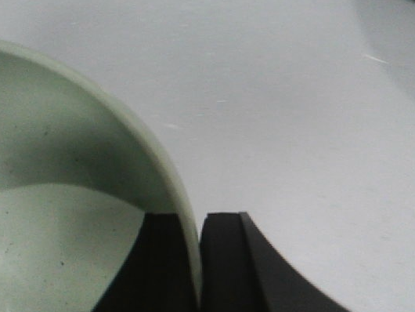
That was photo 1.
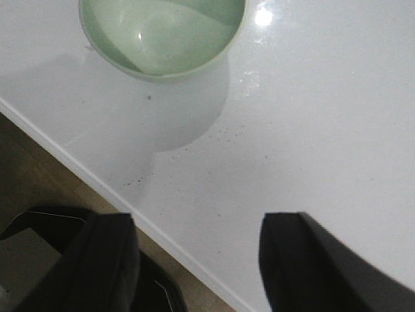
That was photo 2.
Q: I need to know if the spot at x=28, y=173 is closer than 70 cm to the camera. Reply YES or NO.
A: NO
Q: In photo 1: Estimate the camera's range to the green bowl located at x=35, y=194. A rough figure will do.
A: Roughly 16 cm from the viewpoint.
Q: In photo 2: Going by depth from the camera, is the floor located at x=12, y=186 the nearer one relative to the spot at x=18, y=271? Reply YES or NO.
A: NO
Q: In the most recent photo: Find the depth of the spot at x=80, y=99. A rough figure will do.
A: 35 cm, roughly.
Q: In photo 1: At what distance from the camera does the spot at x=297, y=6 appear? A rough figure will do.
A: 26 cm.
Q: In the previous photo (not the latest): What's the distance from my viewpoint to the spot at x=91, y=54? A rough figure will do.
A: 26 cm.
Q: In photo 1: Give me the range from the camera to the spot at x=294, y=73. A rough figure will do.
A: I'd say 26 cm.
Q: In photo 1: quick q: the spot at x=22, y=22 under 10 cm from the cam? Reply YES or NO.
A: NO
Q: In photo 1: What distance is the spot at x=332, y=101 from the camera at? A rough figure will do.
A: 26 cm or so.
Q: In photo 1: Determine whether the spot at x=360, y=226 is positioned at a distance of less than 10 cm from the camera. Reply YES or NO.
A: NO
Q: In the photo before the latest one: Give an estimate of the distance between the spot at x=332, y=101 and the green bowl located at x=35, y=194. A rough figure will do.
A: The distance is about 19 cm.
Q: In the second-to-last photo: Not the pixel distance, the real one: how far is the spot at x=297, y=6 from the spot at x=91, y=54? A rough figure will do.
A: I'd say 14 cm.
